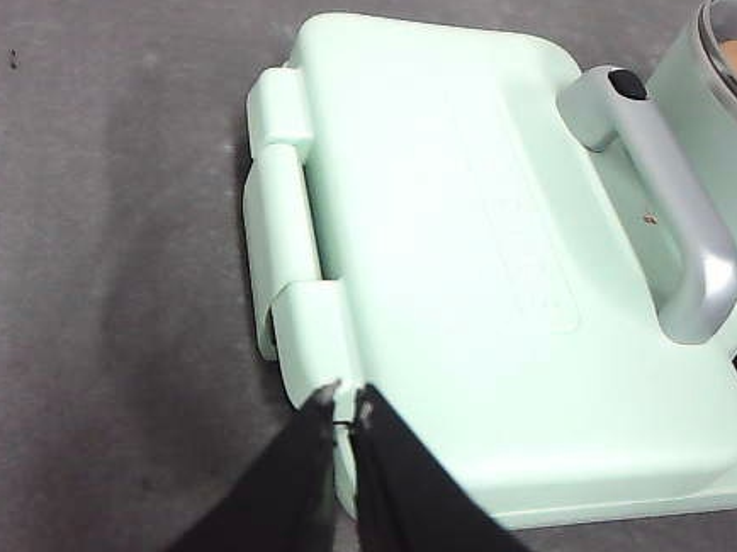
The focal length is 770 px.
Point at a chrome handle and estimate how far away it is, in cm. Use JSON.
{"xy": [607, 106], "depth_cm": 36.4}
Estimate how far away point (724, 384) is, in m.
0.32
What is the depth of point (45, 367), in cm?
33.5
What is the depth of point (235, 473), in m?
0.33
